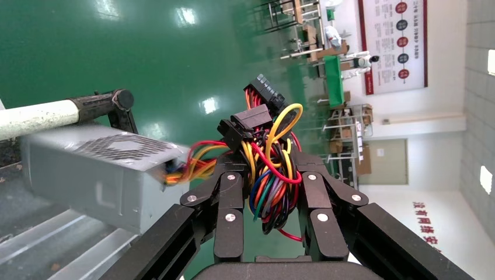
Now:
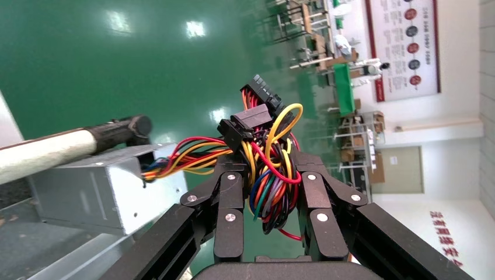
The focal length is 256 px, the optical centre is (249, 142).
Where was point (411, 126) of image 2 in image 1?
[398, 119]
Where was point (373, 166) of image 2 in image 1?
[361, 157]
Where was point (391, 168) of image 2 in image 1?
[378, 160]
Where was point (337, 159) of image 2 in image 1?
[325, 150]
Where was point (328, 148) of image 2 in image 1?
[318, 139]
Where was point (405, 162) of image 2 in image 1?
[392, 154]
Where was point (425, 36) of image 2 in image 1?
[414, 30]
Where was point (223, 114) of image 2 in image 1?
[213, 103]
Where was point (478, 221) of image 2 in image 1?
[457, 211]
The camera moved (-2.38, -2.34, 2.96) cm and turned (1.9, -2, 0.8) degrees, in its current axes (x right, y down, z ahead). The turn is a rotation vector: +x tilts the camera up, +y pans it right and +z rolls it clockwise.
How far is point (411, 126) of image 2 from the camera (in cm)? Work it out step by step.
Same point in image 1: (398, 119)
Lens distortion: small
Without the rotation = (398, 119) rotated by (-1.9, 2, -0.8) degrees = (410, 125)
Disparity in x = 410 - 411 = -1 px, too small to triangulate
Depth ≈ 550.7 cm
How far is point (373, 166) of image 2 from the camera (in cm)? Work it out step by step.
Same point in image 1: (361, 157)
Lens distortion: small
Without the rotation = (361, 157) rotated by (-1.9, 2, -0.8) degrees = (372, 164)
Disparity in y = 164 - 166 = -2 px, too small to triangulate
Depth ≈ 534.4 cm
